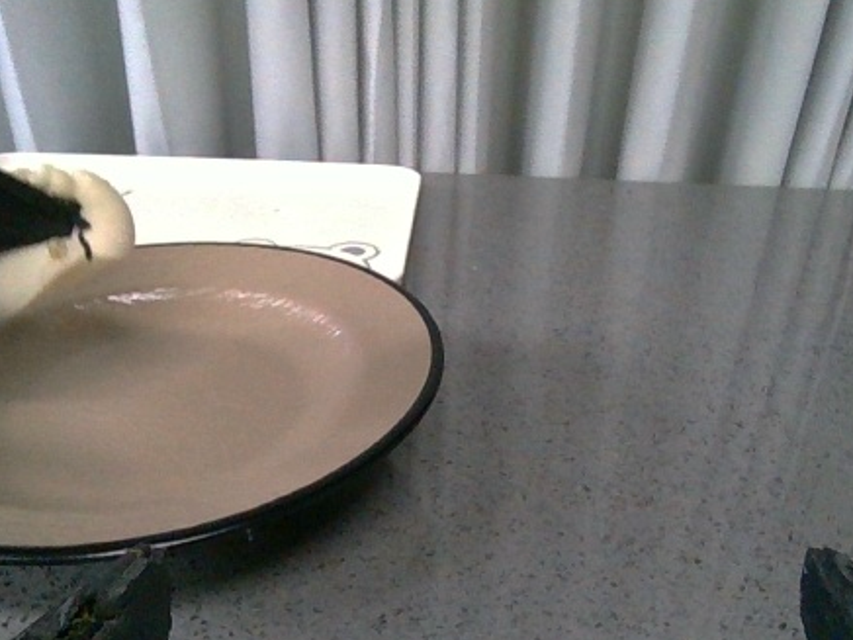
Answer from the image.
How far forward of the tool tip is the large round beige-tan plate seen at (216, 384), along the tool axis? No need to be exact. 8 inches
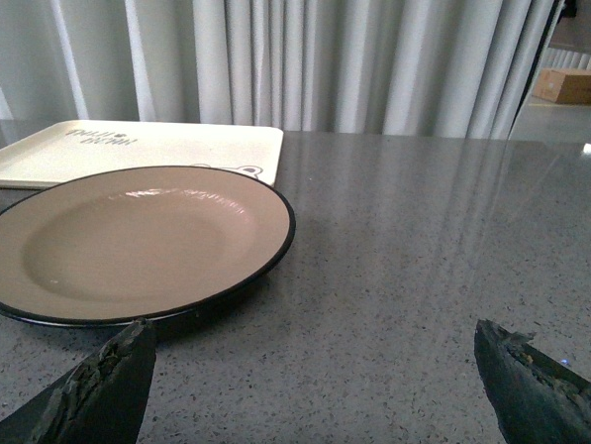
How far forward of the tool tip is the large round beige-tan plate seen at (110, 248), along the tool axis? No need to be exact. 8 inches
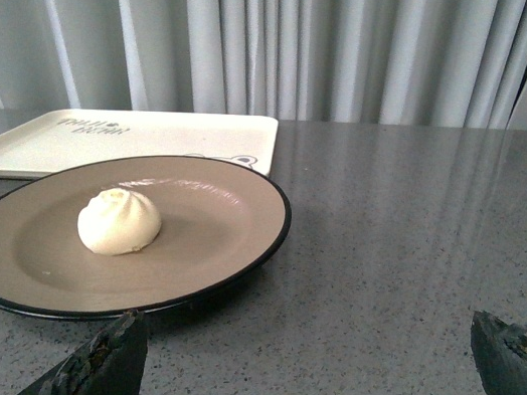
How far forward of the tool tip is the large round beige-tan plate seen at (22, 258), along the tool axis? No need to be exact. 5 inches
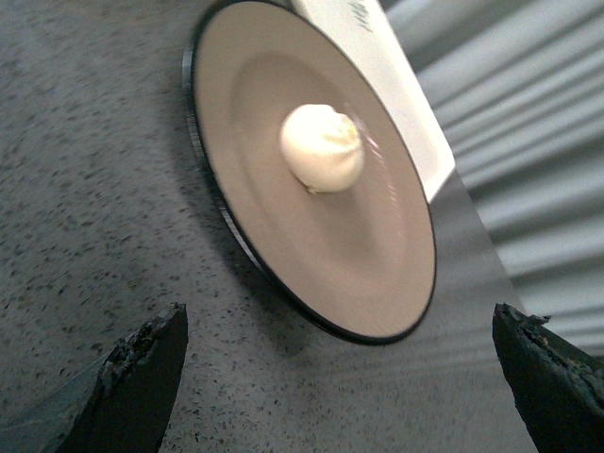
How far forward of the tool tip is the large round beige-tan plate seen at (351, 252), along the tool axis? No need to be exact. 5 inches
